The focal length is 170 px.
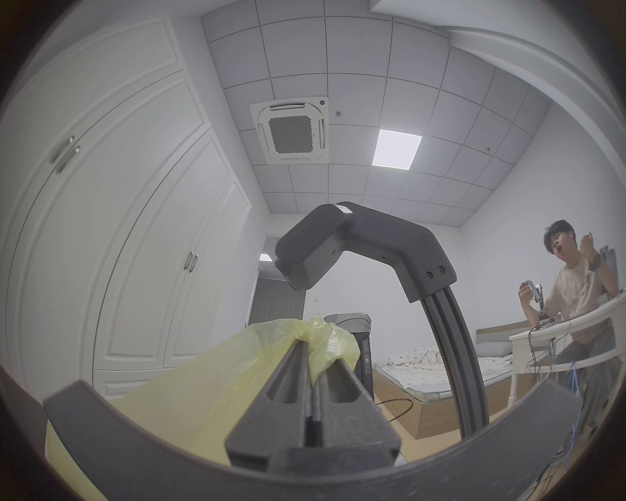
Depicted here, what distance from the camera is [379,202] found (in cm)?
275.5

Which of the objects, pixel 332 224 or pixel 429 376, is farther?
pixel 429 376

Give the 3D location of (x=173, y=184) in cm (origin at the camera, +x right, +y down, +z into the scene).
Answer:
(-68.1, -32.8, 64.6)

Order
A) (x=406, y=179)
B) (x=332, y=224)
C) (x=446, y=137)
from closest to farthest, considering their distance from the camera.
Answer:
(x=332, y=224), (x=446, y=137), (x=406, y=179)

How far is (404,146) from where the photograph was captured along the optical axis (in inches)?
69.12

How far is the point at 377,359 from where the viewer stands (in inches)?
82.35

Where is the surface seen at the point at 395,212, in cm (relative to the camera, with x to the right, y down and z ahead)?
(152.7, -71.7, 288.9)

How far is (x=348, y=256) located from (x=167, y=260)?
2.587 m

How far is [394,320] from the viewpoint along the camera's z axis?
232.7 cm

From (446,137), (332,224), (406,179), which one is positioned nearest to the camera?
(332,224)

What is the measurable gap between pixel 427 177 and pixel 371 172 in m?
0.883

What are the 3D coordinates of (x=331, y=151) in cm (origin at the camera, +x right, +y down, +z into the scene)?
(25.2, -132.5, 204.8)

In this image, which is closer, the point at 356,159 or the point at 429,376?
the point at 429,376

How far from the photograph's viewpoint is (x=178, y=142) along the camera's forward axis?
2.005 feet

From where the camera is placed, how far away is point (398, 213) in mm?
2901

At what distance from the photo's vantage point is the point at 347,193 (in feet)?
8.868

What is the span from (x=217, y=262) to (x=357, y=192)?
7.673ft

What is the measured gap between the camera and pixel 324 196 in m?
2.843

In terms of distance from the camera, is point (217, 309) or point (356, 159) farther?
point (356, 159)

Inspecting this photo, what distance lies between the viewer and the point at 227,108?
152.4 cm

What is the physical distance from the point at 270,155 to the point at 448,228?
368.9 centimetres

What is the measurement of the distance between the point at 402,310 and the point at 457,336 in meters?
2.706

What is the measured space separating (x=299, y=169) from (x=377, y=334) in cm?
272.3
